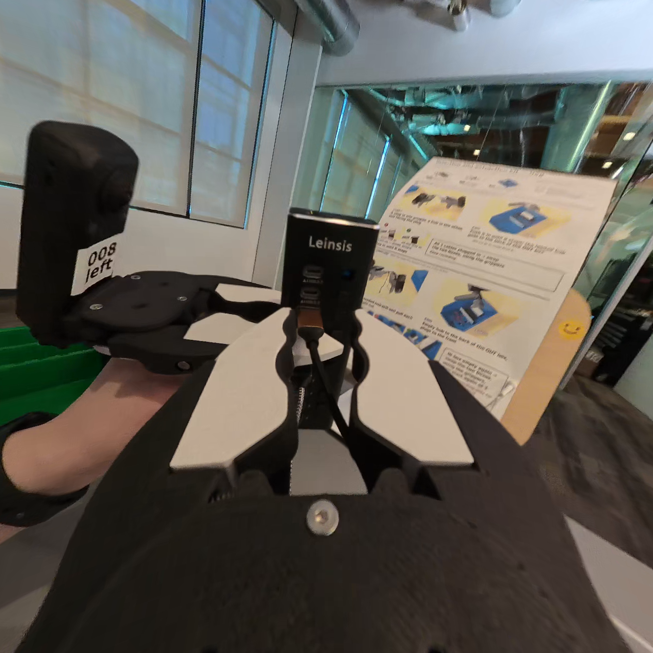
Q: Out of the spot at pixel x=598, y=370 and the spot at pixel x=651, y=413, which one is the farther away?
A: The spot at pixel x=598, y=370.
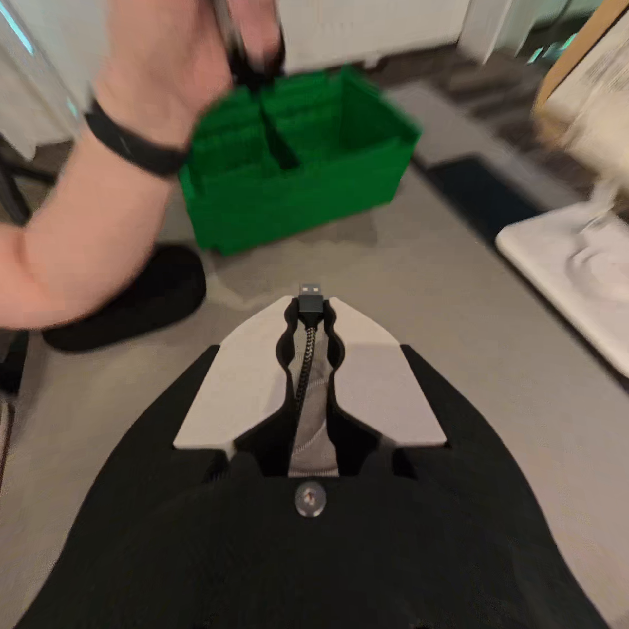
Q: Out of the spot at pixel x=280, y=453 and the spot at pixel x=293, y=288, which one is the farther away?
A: The spot at pixel x=293, y=288.
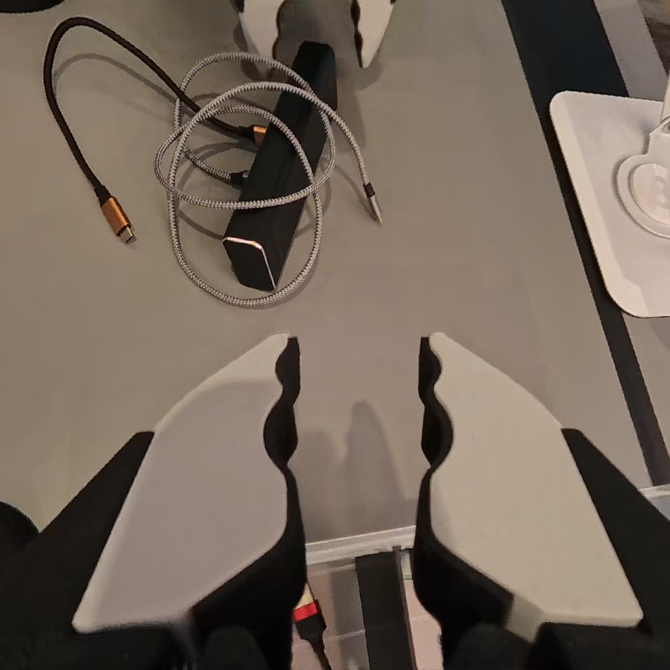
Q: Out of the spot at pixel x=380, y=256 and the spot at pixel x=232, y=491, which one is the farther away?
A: The spot at pixel x=380, y=256.
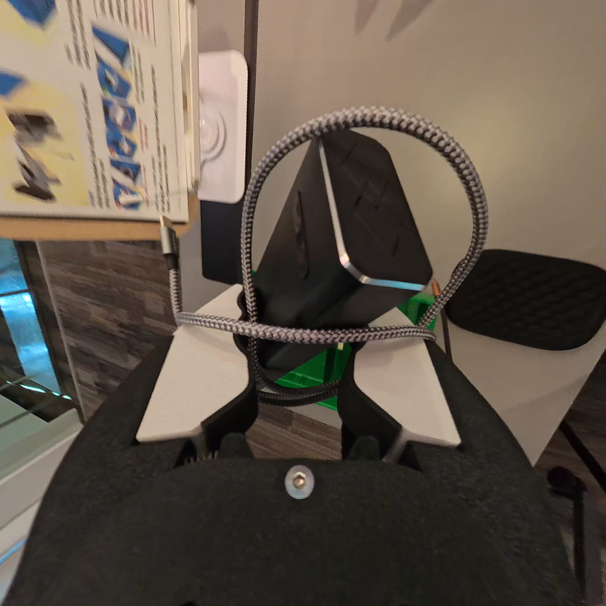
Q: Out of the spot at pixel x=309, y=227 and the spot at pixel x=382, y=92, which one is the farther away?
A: The spot at pixel x=382, y=92.
